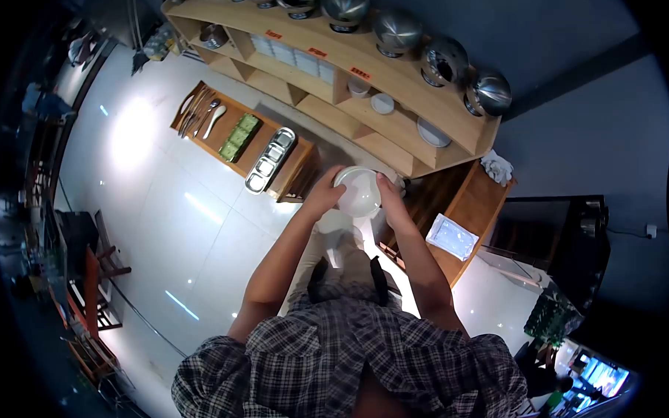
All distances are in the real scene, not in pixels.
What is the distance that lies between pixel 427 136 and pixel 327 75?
1.877 ft

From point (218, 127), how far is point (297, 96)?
2.314 feet

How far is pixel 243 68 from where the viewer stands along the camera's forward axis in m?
1.293

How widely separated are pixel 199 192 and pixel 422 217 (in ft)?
5.639

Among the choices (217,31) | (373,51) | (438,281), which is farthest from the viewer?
(217,31)

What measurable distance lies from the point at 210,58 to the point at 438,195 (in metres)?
1.986

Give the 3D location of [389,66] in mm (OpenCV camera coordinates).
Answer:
(192, -501, 669)

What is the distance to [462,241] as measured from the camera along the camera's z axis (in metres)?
0.840

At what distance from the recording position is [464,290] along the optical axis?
74.37 inches

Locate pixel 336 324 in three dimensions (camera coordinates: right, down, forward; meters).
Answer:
(0.001, 0.142, 0.252)

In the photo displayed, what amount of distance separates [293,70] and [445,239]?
1099 millimetres

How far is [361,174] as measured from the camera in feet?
1.659

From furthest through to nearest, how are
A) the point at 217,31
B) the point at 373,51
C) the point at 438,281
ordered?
the point at 217,31 → the point at 373,51 → the point at 438,281

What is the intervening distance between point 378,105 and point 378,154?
0.467 meters

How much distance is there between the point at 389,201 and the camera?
1.461ft

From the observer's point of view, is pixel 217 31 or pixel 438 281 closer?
pixel 438 281

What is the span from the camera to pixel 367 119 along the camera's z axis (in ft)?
3.461

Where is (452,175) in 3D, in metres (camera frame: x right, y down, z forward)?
(0.573, -0.157, 0.986)

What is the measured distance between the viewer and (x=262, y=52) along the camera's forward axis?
0.978m

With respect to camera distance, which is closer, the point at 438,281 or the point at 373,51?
the point at 438,281

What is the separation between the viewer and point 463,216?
33.56 inches

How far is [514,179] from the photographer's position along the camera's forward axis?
837mm
